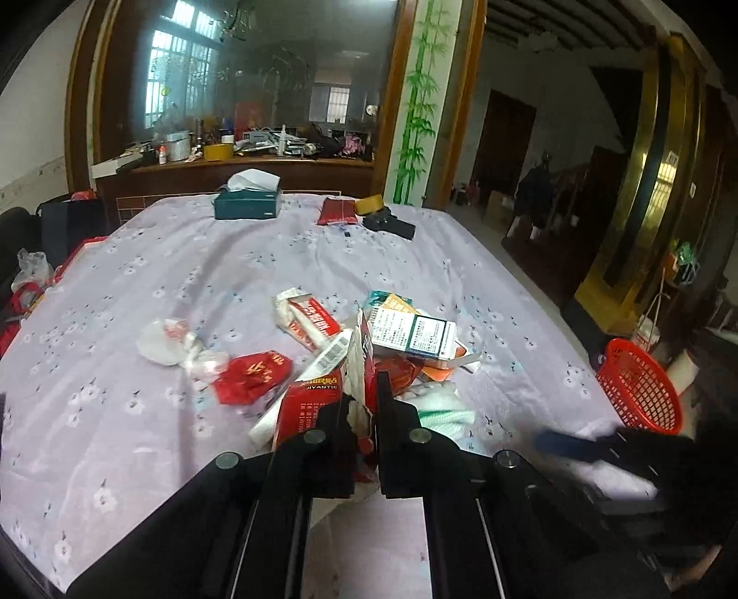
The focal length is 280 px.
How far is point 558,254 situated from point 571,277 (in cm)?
47.7

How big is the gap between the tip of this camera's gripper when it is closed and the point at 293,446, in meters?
0.06

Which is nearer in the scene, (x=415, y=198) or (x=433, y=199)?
(x=433, y=199)

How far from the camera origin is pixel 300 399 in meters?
0.13

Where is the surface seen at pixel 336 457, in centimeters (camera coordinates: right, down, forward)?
(-0.9, 4.4, 7.4)

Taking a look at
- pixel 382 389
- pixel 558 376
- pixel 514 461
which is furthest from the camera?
pixel 558 376

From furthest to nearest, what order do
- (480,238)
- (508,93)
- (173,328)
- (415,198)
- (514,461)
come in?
(508,93), (480,238), (415,198), (173,328), (514,461)

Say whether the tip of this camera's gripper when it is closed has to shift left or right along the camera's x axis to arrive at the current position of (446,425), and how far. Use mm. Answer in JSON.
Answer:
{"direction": "right", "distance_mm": 52}

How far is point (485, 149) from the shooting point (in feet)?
12.75

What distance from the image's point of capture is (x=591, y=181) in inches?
88.66

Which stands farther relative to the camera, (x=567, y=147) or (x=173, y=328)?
(x=567, y=147)

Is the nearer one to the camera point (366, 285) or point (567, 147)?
point (366, 285)

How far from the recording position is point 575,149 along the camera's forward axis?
3.39m

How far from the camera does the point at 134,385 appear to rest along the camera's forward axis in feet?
0.67

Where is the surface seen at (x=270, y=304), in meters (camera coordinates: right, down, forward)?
(-0.121, -0.002, 0.344)

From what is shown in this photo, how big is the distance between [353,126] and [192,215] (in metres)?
0.68

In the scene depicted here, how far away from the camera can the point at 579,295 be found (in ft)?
5.69

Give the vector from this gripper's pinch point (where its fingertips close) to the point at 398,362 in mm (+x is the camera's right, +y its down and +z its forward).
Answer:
(27, 13, 111)

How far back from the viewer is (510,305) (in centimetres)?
42.5

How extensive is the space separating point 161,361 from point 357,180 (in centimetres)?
87.3

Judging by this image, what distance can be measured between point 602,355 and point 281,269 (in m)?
2.15

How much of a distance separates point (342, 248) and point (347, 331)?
30.6 cm

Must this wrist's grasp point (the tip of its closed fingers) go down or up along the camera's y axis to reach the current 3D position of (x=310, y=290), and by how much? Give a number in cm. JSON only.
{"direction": "up", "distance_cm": 5.6}

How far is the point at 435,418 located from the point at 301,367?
5.92 inches

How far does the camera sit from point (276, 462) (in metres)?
0.07

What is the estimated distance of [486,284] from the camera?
47.0cm

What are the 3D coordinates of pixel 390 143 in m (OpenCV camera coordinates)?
(0.082, -0.563, 0.862)
